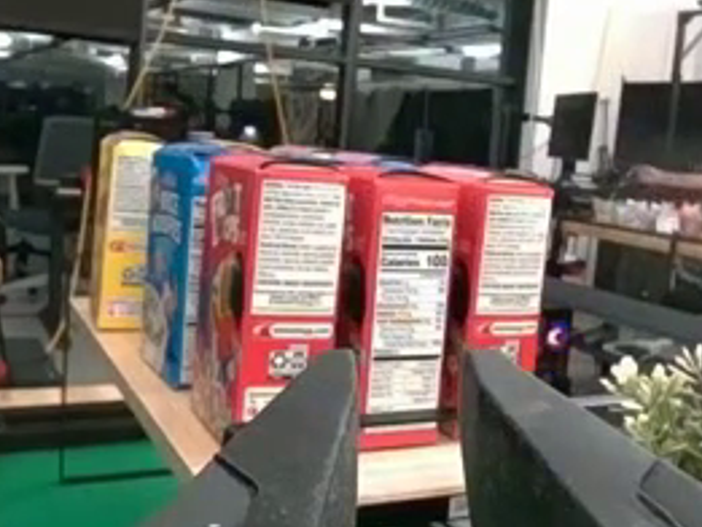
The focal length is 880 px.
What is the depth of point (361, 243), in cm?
37.0
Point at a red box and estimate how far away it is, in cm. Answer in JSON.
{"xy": [275, 200], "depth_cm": 34.6}
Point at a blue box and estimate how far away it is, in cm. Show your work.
Location: (178, 159)
Edge pixels: (156, 368), (191, 142)
Apparent size = √((191 - 156)² + (368 - 142)²) = 229 px
Physical size ≈ 12.2 cm
Depth = focal length × physical size / apparent size = 880 × 12.2 / 229 = 46.9 cm
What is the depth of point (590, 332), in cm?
393.2
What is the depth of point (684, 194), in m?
3.609
